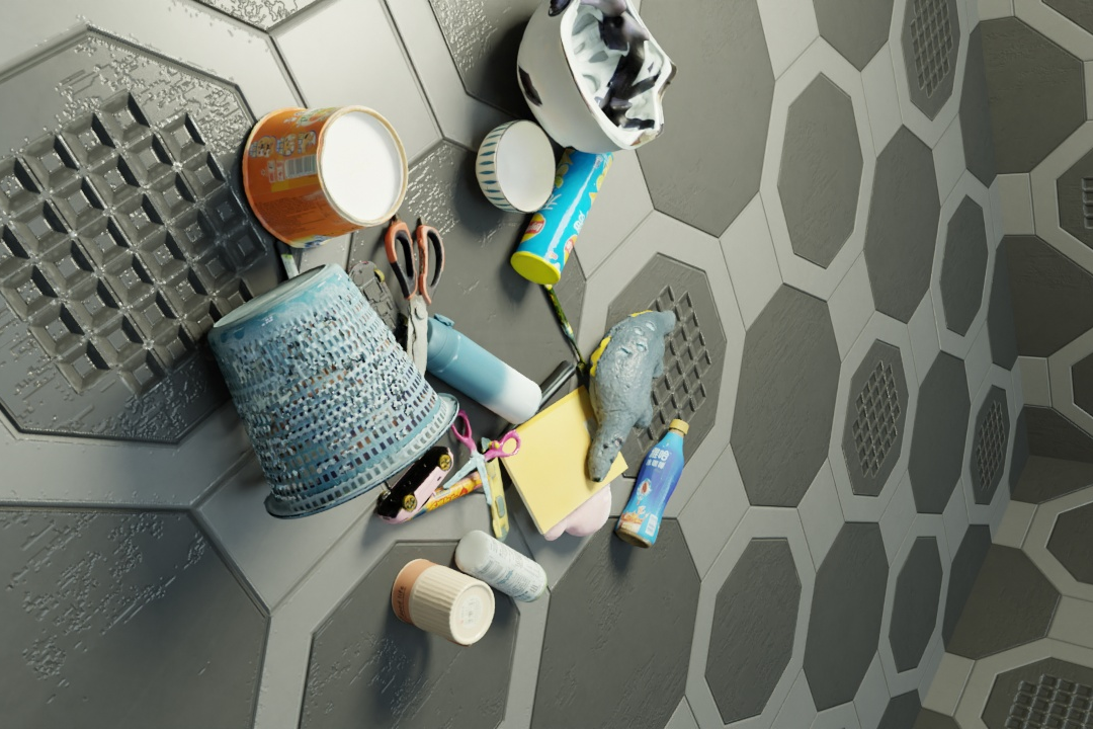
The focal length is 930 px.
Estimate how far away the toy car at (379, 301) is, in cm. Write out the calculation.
Edge pixels: (351, 265), (406, 341)
Actual size across the view ≈ 11.0 cm
Size in the image = sqrt((406 - 351)^2 + (341 - 265)^2) = 94 px
Distance from the camera = focal length * actual size / size in the image = 930 * 11.0 / 94 = 108.8 cm
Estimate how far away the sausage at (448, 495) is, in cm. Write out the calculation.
Edge pixels: (414, 516), (482, 486)
Actual size across the view ≈ 9.7 cm
Size in the image = sqrt((482 - 414)^2 + (516 - 486)^2) = 74 px
Distance from the camera = focal length * actual size / size in the image = 930 * 9.7 / 74 = 121.9 cm
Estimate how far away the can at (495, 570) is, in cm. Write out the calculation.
Edge pixels: (457, 544), (547, 591)
Actual size across the view ≈ 13.9 cm
Size in the image = sqrt((547 - 457)^2 + (591 - 544)^2) = 102 px
Distance from the camera = focal length * actual size / size in the image = 930 * 13.9 / 102 = 126.7 cm
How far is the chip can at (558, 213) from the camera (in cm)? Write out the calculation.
Edge pixels: (586, 152), (529, 281)
Actual size across the view ≈ 19.4 cm
Size in the image = sqrt((586 - 529)^2 + (281 - 152)^2) = 141 px
Distance from the camera = focal length * actual size / size in the image = 930 * 19.4 / 141 = 128.0 cm
